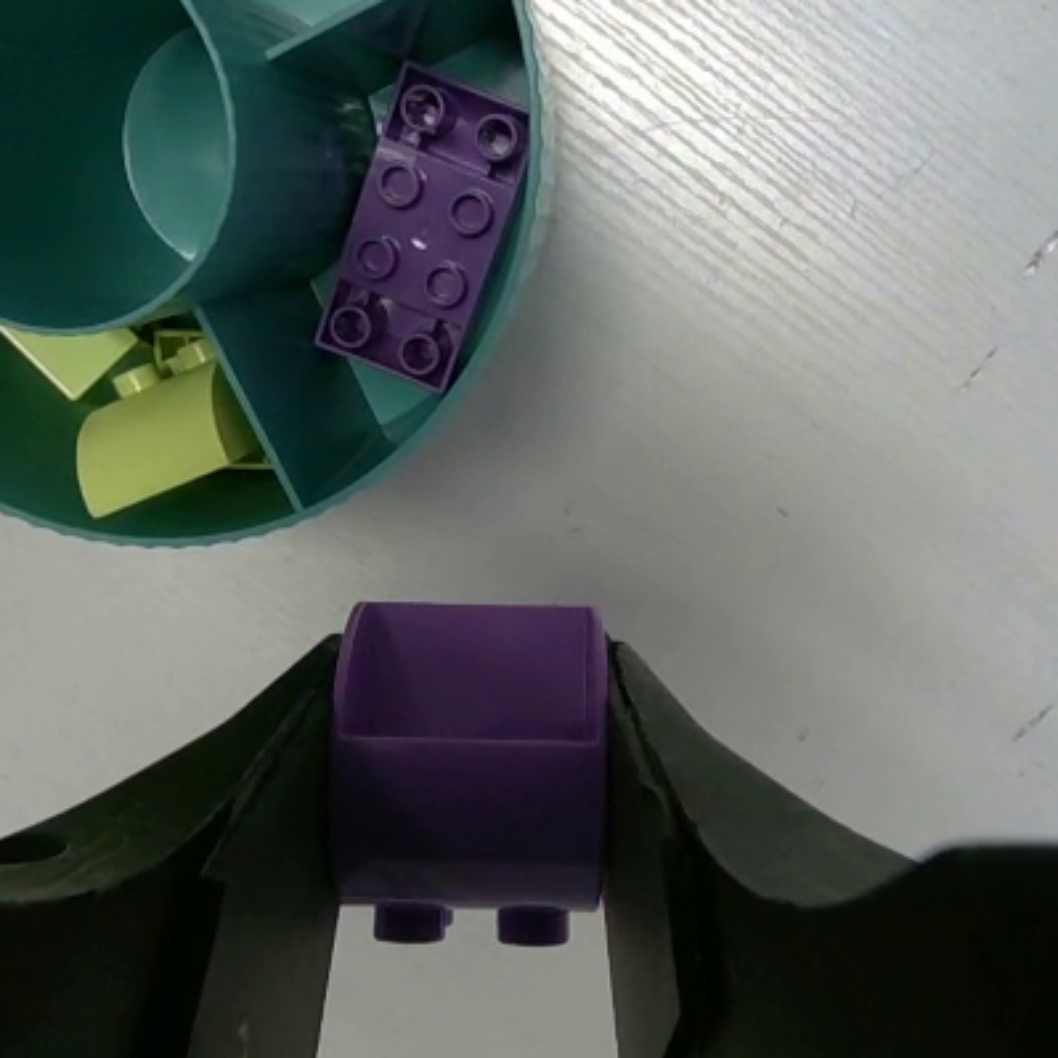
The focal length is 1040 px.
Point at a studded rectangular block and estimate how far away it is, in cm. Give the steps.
Location: (449, 168)
Edge pixels: (381, 367), (474, 90)
Apparent size = √((474 − 381)² + (367 − 90)²) = 292 px
Physical size ≈ 5.9 cm
Distance from the camera = focal length × physical size / apparent size = 1040 × 5.9 / 292 = 21.0 cm
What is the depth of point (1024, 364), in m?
0.27
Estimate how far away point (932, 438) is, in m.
0.28
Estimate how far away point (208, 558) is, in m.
0.30
